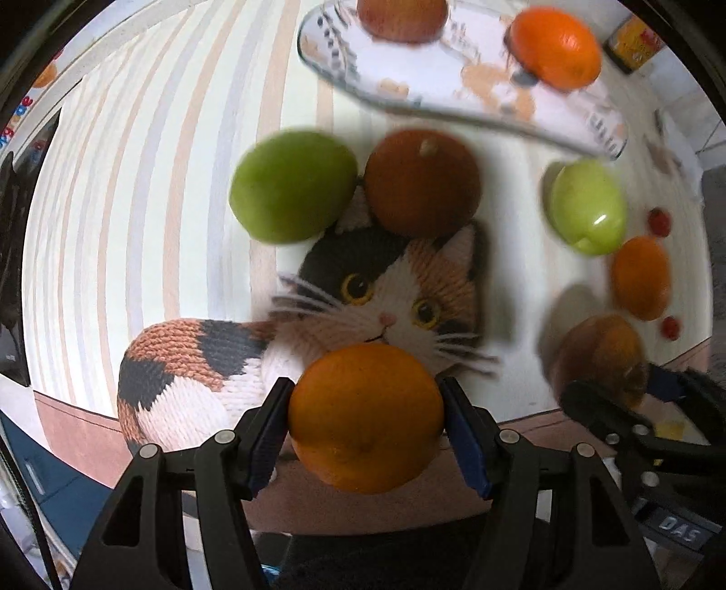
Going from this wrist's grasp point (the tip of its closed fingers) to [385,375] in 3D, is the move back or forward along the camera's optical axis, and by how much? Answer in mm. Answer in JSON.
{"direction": "back", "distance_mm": 38}

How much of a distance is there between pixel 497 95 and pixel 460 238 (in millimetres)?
119

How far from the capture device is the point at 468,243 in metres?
0.15

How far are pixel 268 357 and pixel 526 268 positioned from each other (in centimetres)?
16.0

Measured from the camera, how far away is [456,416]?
0.283 feet

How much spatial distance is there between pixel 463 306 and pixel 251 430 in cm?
12.3

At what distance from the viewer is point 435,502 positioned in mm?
152

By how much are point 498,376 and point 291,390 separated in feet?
0.39

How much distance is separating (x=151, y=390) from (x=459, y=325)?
0.20 metres

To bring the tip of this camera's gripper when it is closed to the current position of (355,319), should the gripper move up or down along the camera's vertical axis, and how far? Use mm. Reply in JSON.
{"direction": "up", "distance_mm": 29}

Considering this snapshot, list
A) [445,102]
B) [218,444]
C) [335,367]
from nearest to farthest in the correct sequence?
[218,444] < [335,367] < [445,102]

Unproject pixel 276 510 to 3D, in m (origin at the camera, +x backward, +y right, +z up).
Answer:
(-0.147, -0.061, -0.138)

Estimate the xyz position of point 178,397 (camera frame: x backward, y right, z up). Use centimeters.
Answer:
(-14.4, -12.0, -5.7)

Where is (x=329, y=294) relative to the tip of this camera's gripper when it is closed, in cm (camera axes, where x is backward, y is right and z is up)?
(-1.5, -1.9, 4.2)

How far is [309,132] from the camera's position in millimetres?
103

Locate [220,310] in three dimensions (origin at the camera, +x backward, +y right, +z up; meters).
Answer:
(-0.144, -0.082, -0.001)

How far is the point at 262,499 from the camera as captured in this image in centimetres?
14.7

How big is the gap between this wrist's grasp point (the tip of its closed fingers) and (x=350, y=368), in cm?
3.9

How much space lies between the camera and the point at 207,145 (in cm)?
14.0

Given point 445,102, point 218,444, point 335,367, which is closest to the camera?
point 218,444

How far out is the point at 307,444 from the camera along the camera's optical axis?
8.7 centimetres

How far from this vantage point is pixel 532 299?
15.0 centimetres

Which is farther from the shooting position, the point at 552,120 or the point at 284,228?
the point at 552,120

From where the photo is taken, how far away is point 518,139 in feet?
0.48

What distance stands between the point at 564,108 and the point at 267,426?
0.947 feet

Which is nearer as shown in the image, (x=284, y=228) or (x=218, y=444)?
(x=218, y=444)
